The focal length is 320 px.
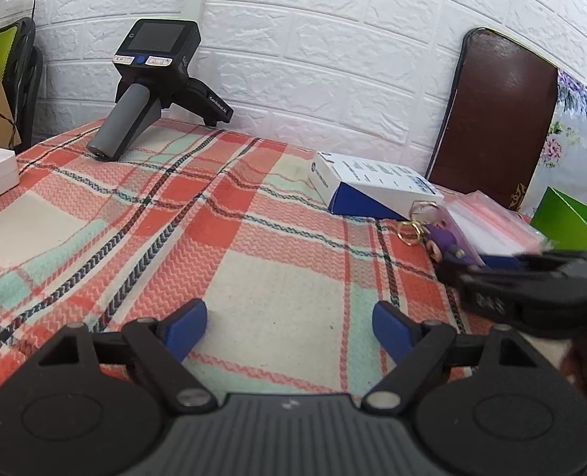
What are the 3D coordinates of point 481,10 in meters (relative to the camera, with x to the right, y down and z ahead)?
(0.266, -0.315, 0.305)

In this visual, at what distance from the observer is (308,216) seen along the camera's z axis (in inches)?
9.93

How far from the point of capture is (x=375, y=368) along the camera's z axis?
14.6cm

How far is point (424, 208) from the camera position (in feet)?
0.933

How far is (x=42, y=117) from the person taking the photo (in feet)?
1.461

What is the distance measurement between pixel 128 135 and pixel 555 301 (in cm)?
36.6

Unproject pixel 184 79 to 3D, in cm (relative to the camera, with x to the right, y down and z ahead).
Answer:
(-12.0, -17.4, 30.8)

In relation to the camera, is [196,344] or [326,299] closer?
[196,344]

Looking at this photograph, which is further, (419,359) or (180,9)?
(180,9)

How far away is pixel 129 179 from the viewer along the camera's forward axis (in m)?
0.248

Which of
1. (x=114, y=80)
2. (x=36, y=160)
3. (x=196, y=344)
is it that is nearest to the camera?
(x=196, y=344)

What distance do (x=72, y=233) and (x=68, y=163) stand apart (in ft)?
0.386

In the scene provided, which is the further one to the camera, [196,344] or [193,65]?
[193,65]

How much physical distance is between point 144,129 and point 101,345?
31.3 centimetres

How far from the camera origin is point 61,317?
0.121 metres

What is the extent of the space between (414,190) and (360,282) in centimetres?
12.4

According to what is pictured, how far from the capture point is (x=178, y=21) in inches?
11.13

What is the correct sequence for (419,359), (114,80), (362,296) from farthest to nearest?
(114,80)
(362,296)
(419,359)

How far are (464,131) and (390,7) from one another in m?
0.199

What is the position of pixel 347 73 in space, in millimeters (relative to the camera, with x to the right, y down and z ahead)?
(74, -221, 386)

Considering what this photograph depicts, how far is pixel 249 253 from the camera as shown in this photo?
0.649ft

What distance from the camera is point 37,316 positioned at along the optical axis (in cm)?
11.8

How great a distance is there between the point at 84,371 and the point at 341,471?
0.204 feet
